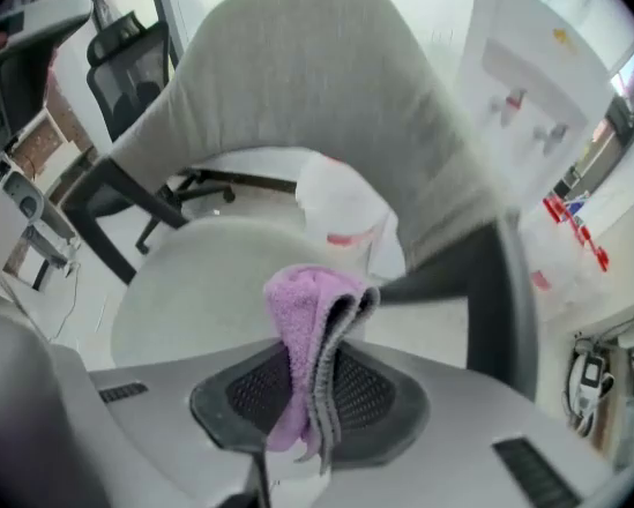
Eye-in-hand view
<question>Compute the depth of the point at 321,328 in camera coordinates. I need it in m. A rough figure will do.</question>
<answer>0.08 metres</answer>
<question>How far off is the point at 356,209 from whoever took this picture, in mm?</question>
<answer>479 millimetres</answer>
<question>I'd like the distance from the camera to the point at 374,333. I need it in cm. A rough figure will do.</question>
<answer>61 centimetres</answer>
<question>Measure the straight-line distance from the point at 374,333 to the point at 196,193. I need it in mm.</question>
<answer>1172 millimetres</answer>
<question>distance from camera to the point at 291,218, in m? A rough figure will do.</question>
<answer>0.90 metres</answer>
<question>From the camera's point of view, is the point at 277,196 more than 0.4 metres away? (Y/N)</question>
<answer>Y</answer>
